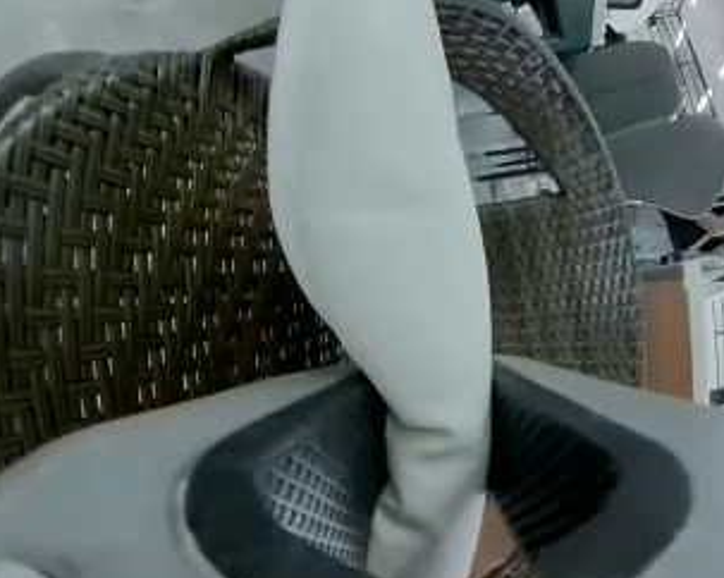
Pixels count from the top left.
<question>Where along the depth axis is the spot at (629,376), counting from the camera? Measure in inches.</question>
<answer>15 inches</answer>
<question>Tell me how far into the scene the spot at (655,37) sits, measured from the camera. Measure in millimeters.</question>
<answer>3856 millimeters</answer>
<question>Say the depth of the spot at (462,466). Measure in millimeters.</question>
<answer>114 millimeters</answer>
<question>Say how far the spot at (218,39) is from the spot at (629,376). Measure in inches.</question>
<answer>35 inches</answer>
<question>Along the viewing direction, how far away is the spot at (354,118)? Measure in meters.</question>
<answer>0.09 meters</answer>
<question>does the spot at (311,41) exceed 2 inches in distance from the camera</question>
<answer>Yes</answer>
